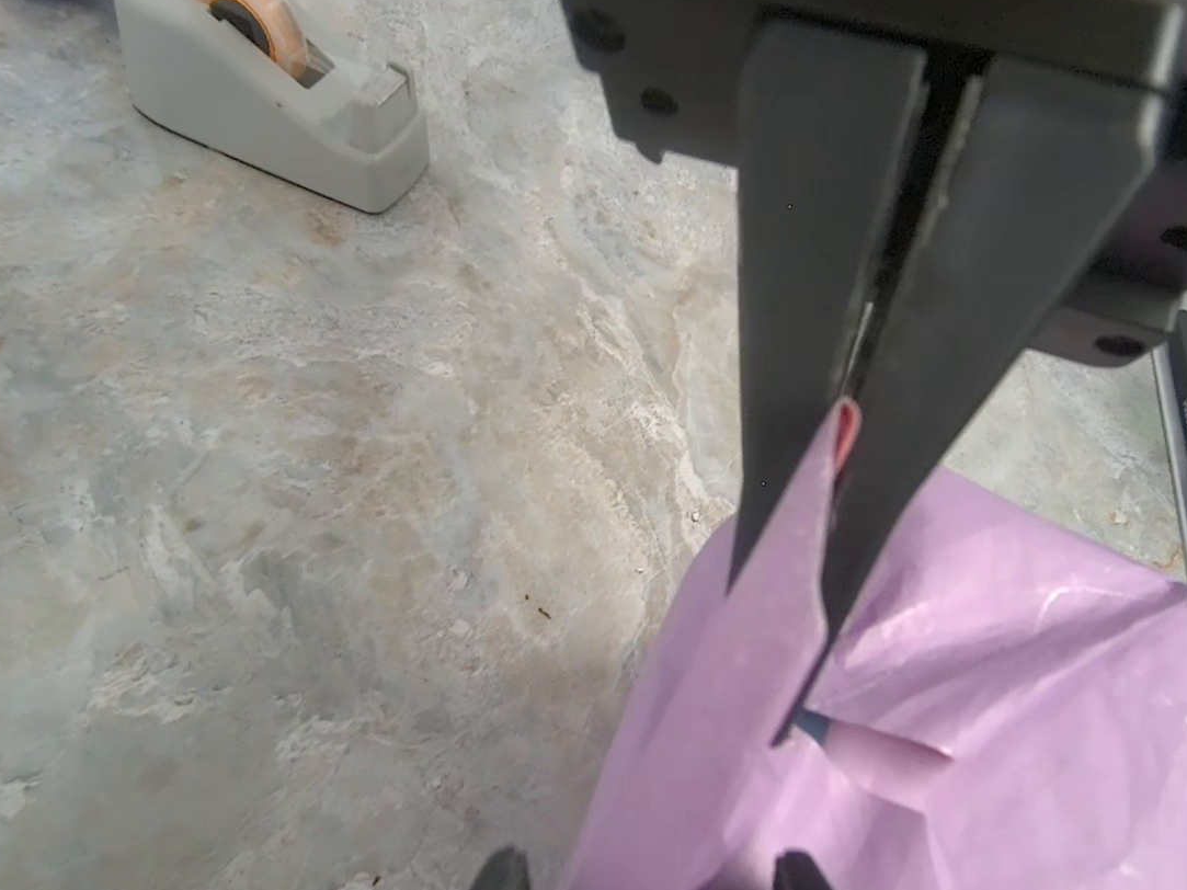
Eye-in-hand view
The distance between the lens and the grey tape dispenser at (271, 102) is 300 millimeters.
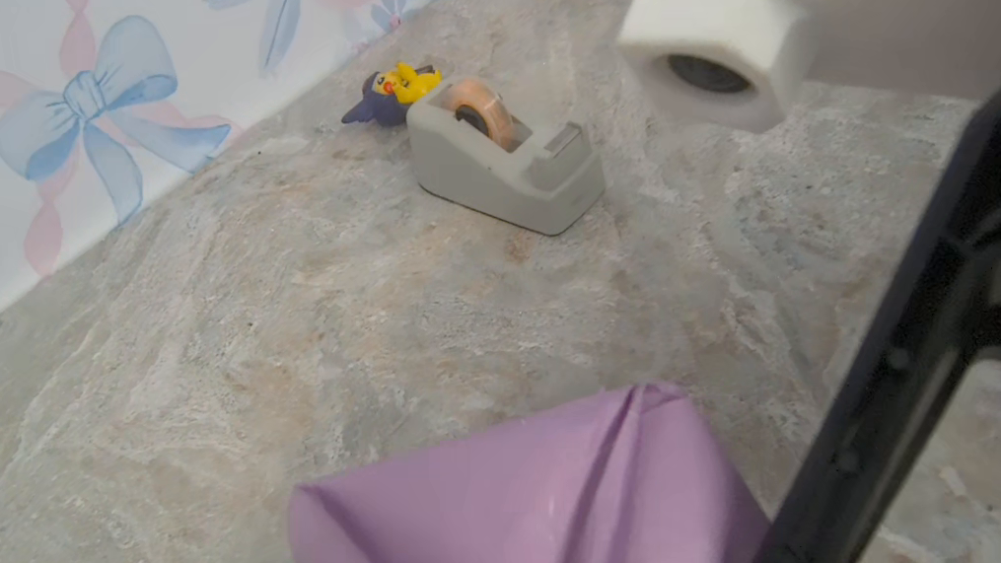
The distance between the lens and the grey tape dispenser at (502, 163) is 378 millimeters.
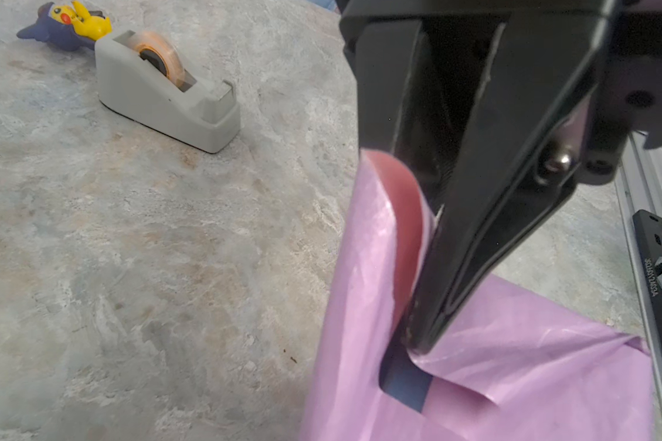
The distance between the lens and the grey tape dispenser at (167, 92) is 324 millimeters.
